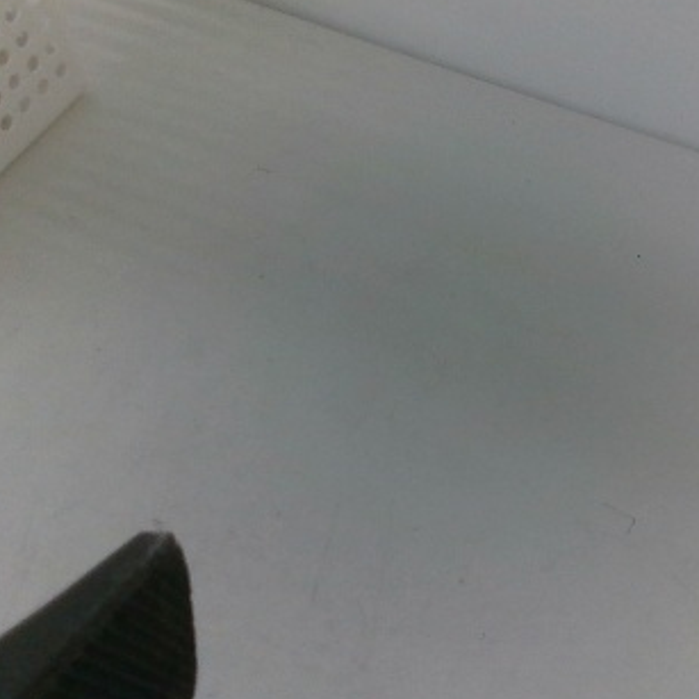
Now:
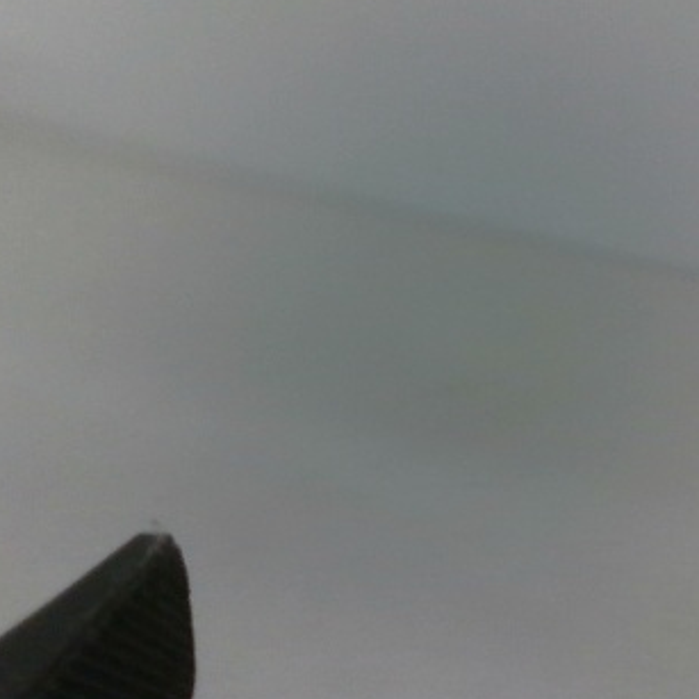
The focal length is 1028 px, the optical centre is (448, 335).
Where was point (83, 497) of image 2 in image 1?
[458, 550]
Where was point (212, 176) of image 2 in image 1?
[589, 94]
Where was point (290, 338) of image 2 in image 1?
[680, 344]
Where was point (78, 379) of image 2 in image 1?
[447, 382]
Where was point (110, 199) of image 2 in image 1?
[475, 125]
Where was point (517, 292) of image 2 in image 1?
out of view
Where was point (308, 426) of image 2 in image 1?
out of view
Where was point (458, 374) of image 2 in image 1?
out of view
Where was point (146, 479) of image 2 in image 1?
[524, 533]
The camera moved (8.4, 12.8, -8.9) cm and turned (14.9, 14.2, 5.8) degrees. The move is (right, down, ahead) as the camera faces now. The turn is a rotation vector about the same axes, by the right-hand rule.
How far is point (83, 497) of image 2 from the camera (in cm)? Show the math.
Same point in image 1: (458, 550)
Lens distortion: small
Corrected for the turn = (458, 550) rotated by (-14.9, -14.2, -5.8) degrees = (225, 875)
Disparity in y = 875 - 497 = 378 px
Pixels from centre = 875 - 335 = 540 px
Depth = (focal length * move down - pixels from centre * move ahead) / disparity = (1028 * 12.8 - 540 * (-8.9)) / 378 = (13158.4 - (-4806)) / 378 = 17964.4 / 378 = 47.5 cm
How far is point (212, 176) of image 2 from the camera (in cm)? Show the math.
Same point in image 1: (589, 94)
Lens distortion: small
Corrected for the turn = (589, 94) rotated by (-14.9, -14.2, -5.8) degrees = (321, 367)
Disparity in y = 367 - 176 = 191 px
Pixels from centre = 367 - 335 = 32 px
Depth = (focal length * move down - pixels from centre * move ahead) / disparity = (1028 * 12.8 - 32 * (-8.9)) / 191 = (13158.4 - (-284.8)) / 191 = 13443.2 / 191 = 70.4 cm
